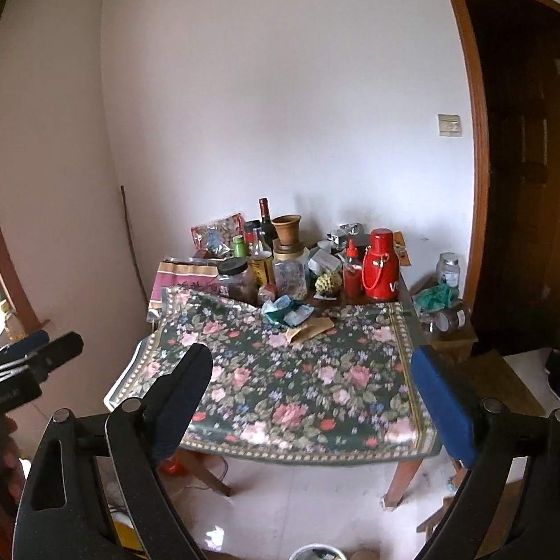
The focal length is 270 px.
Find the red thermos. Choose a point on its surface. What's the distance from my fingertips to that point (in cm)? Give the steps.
Where the fingertips would meet: at (312, 351), depth ≈ 12.9 cm
Red thermos: at (380, 266), depth ≈ 70.4 cm
Ahead = object depth − fingertip depth = 70.4 − 12.9 = 57.5 cm
Right of the fingertips ≈ 18.4 cm
Down from the fingertips ≈ -6.1 cm
Distance = √(ahead² + right² + down²) = √(57.5² + 18.4² + (-6.1)²) = 60.7 cm
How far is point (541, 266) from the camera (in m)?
1.290
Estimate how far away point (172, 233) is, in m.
1.101
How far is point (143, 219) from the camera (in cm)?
107.7
